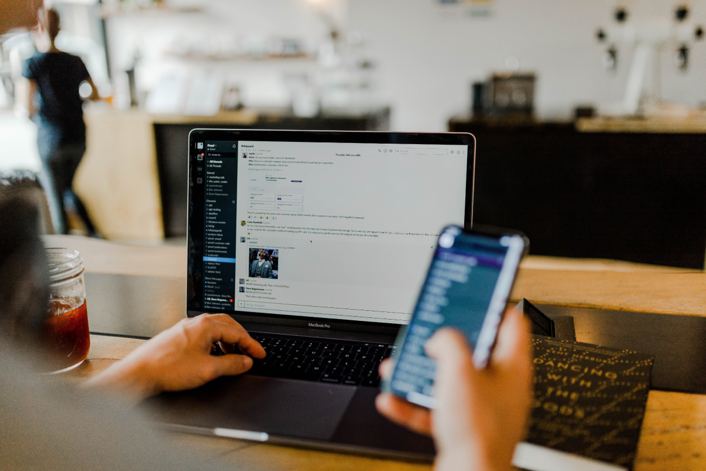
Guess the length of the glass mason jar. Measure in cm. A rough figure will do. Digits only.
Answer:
12
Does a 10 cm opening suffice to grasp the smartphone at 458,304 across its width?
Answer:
yes
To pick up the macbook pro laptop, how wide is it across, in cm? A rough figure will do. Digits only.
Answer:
36
